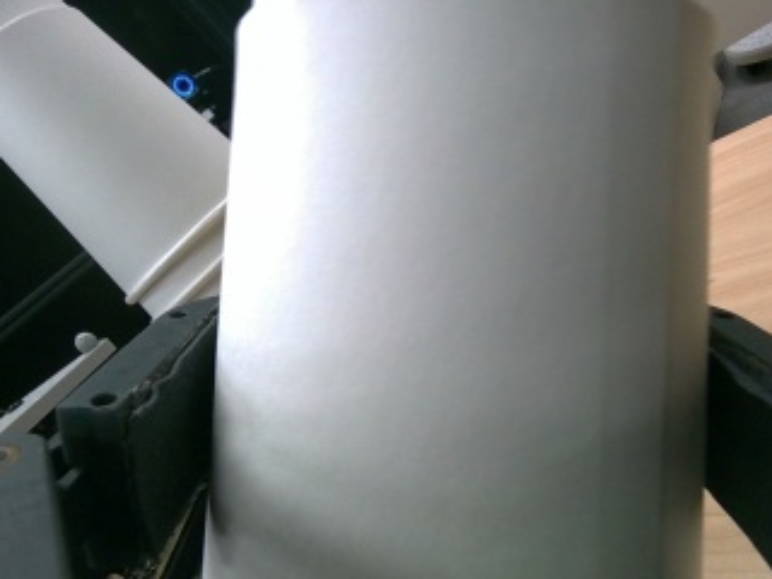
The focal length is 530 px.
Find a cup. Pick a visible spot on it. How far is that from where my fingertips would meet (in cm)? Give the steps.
Where the fingertips would meet: at (438, 319), depth ≈ 11.2 cm
Cup: at (466, 300), depth ≈ 5.9 cm
Ahead = object depth − fingertip depth = 5.9 − 11.2 = -5.3 cm
Right of the fingertips ≈ -0.1 cm
Down from the fingertips ≈ -0.5 cm
Straight-line distance = √(ahead² + right² + down²) = √((-5.3)² + (-0.1)² + (-0.5)²) = 5.3 cm
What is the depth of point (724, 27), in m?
1.290
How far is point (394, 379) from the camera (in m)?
0.061
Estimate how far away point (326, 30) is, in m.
0.063
